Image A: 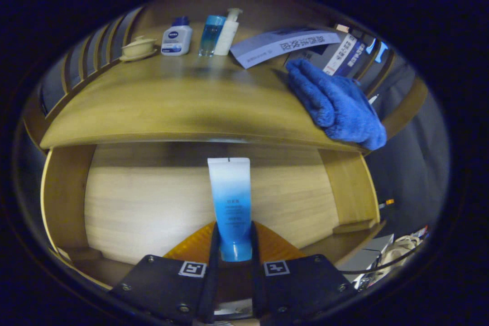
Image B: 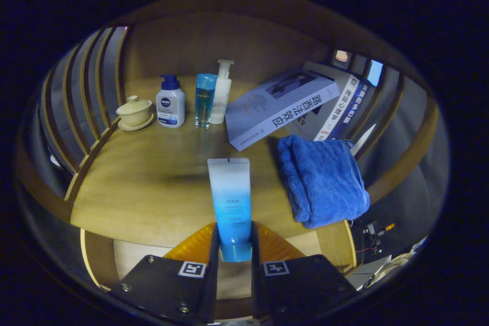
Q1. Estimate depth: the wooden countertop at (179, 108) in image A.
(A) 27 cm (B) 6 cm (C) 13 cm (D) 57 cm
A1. C

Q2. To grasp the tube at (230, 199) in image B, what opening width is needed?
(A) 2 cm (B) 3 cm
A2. B

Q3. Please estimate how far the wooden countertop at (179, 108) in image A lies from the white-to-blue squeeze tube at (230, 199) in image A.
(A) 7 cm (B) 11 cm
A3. B

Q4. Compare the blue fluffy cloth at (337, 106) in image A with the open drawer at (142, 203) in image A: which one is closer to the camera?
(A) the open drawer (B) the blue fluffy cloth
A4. B

